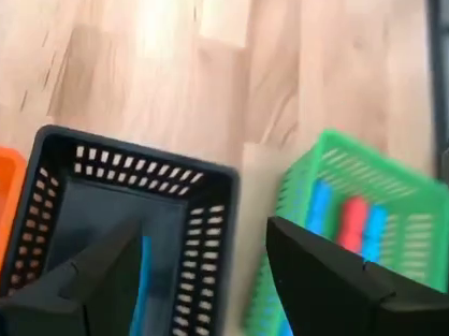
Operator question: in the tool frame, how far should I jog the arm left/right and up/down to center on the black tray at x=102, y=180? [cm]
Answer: Left 5.8 centimetres; down 2.5 centimetres.
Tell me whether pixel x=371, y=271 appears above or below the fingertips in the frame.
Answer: Below.
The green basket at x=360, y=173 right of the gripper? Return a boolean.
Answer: True
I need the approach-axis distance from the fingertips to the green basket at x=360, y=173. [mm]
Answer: Roughly 137 millimetres.
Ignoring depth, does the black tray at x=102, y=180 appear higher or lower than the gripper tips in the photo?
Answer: Higher.
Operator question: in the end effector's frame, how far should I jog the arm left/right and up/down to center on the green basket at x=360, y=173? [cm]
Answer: Right 12.1 centimetres; down 2.8 centimetres.
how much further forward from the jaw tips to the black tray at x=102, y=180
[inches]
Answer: Roughly 4.5 inches.
